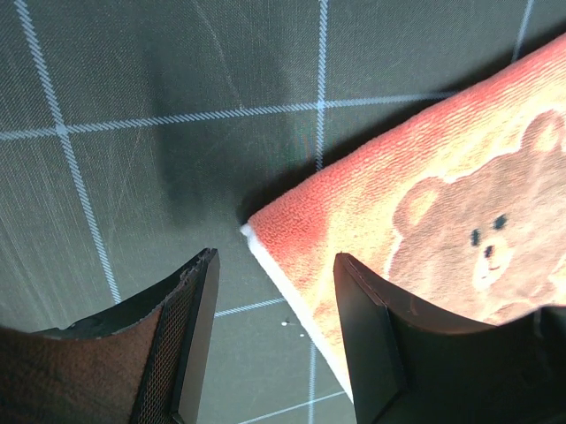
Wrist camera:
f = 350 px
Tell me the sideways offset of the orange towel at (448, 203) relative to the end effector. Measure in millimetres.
right by 95 mm

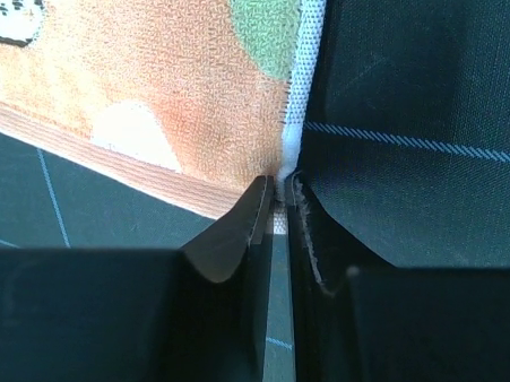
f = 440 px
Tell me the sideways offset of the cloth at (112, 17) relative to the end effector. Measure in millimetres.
left by 58 mm

